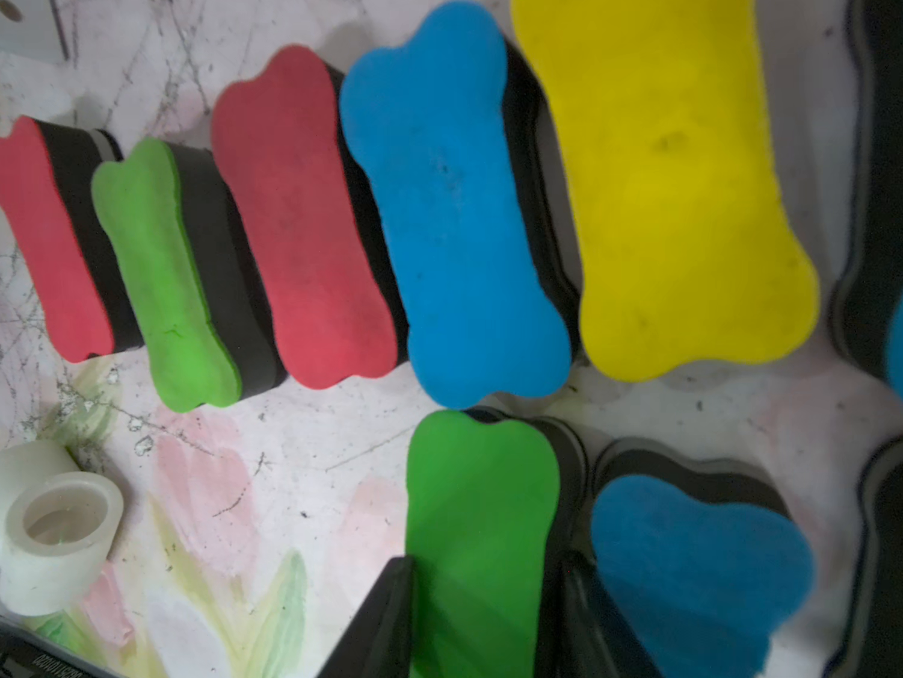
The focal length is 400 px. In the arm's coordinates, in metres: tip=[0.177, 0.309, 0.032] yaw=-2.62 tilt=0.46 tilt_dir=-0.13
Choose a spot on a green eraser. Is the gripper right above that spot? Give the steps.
Green eraser: pixel (481, 478)
Where the gripper would land: (482, 575)
Error right in the picture ≈ 0.000 m
Error up in the picture ≈ 0.024 m
Picture right, in the arm's axes = (cos(yaw), sin(yaw)) = (cos(-2.62), sin(-2.62)) = (-0.867, -0.498)
Picture up, in the arm's axes = (-sin(yaw), cos(yaw)) = (0.498, -0.867)
Move = error right × picture right + error up × picture up = 0.000 × (-0.867, -0.498) + 0.024 × (0.498, -0.867) = (0.012, -0.021) m
Target = tip + move = (0.177, 0.309) + (0.012, -0.021) = (0.189, 0.288) m
Length of the move = √(0.012² + (-0.021)²) = 0.024 m
Lined up (within 0.02 m)? 0.024 ≥ 0.02, so no
